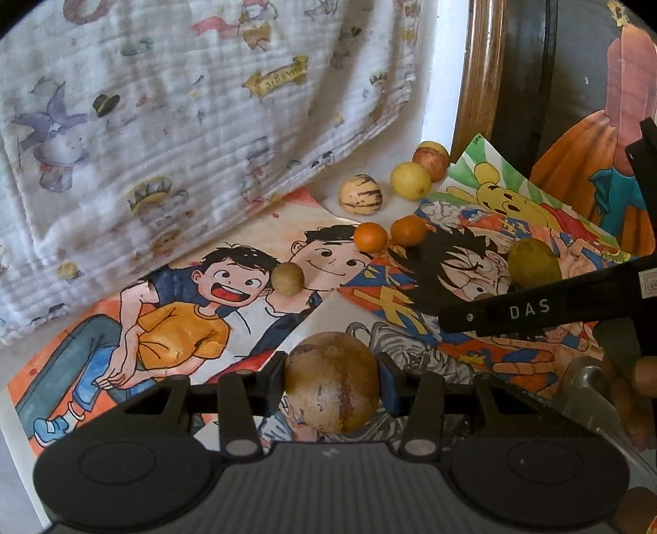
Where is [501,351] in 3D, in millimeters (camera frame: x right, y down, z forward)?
(135, 52, 211)

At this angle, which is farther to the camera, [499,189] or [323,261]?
[499,189]

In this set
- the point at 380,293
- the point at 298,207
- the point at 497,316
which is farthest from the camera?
the point at 298,207

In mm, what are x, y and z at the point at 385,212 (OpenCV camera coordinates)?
(71, -95, 382)

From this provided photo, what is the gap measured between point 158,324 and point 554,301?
0.26 meters

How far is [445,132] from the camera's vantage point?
53.9 centimetres

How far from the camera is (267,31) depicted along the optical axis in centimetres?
17.7

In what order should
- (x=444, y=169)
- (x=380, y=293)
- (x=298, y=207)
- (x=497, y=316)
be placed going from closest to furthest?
(x=497, y=316) < (x=380, y=293) < (x=298, y=207) < (x=444, y=169)

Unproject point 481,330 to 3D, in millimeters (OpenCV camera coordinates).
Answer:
(87, 26, 159)

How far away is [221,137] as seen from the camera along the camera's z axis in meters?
0.21

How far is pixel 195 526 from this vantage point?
1.39 inches

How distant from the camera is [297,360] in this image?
5.14 inches

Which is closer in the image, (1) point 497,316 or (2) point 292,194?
(1) point 497,316

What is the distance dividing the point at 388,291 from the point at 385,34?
32.7 centimetres

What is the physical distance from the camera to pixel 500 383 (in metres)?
0.08

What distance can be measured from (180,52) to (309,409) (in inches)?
8.98

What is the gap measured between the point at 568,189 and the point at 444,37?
49.0 centimetres

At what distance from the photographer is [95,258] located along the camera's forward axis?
0.16 meters

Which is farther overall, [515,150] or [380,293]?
[515,150]

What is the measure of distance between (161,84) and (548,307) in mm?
258

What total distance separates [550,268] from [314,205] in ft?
0.90

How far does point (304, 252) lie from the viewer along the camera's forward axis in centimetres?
30.1

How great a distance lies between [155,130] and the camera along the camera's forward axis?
0.523 ft
